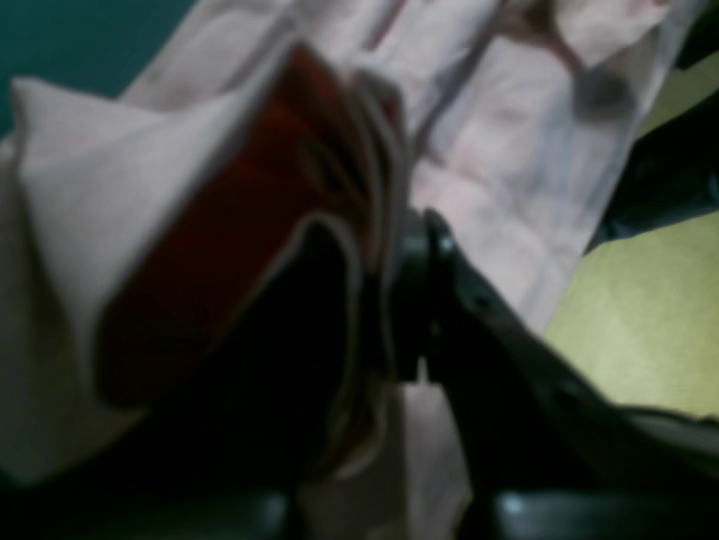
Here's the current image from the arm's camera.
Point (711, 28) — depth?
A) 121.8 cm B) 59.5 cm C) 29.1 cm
B)
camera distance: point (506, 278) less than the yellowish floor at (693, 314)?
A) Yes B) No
A)
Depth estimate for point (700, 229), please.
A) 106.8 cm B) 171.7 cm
A)
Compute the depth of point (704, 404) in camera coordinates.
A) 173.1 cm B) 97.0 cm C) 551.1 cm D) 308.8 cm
B)
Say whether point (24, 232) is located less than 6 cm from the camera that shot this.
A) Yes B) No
B)
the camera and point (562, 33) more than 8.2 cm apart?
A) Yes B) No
A)
